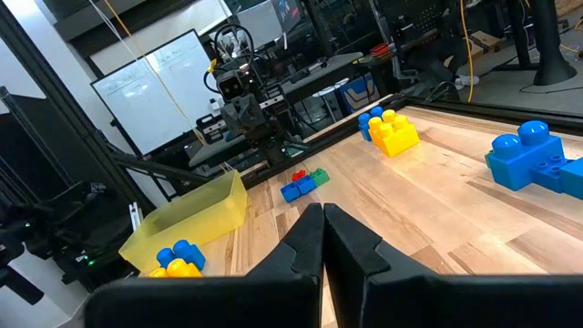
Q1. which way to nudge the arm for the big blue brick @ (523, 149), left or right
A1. right

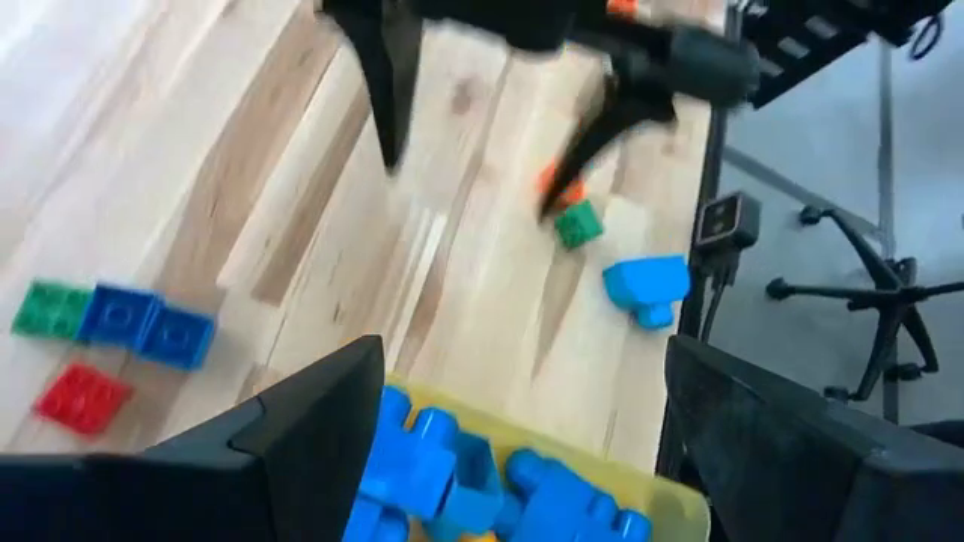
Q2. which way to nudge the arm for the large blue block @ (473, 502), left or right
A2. left

